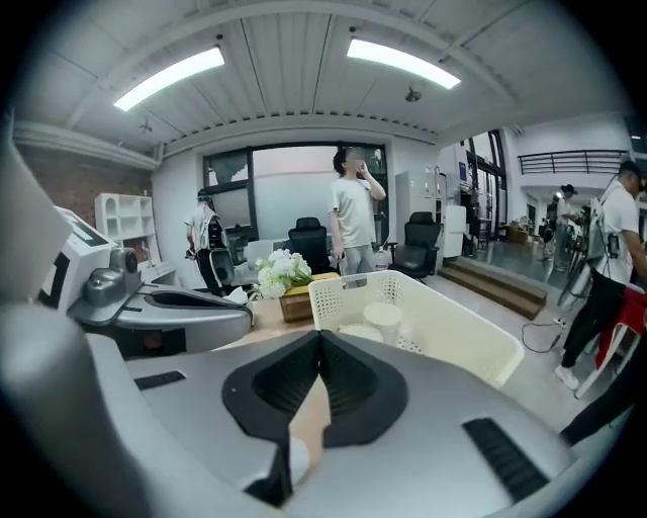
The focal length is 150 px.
Operator: Check whether the distance from the camera to the spot at pixel <389, 213> exceeds 20 ft. True or false?
Robot: false
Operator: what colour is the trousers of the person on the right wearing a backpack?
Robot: black
Operator: Depth estimate for the spot at pixel <265, 152>, please.
Robot: 7.9 ft
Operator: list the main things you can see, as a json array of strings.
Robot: ["gripper", "plastic basket", "flowers", "office chairs", "people", "white shelf", "windows", "ceiling lights", "steps", "railing"]
Operator: Give the depth of the cup at <382, 322> relative to the camera.
Robot: 0.9 ft
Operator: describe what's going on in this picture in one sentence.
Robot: a wide-angle view from a gripper over a table with a basket and some flowers, in a bright indoor space where several people are standing around.
